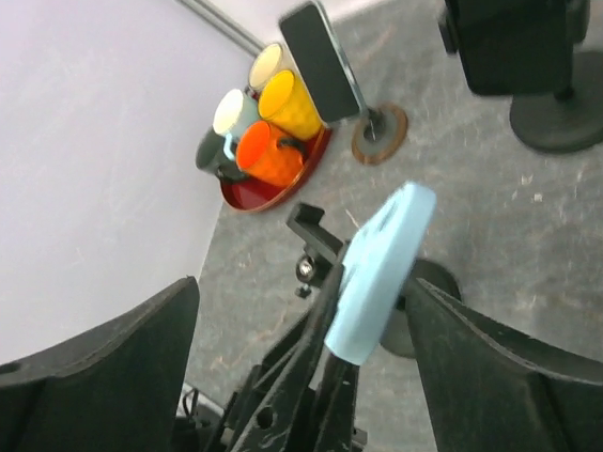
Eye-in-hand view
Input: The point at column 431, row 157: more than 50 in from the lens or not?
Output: no
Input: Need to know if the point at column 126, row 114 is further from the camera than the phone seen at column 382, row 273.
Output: yes
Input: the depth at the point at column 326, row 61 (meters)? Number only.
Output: 0.512
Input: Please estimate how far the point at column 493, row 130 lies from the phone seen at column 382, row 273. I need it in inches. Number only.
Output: 15.3
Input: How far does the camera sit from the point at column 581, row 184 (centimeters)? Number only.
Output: 38.6
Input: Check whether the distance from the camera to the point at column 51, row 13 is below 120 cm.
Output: yes
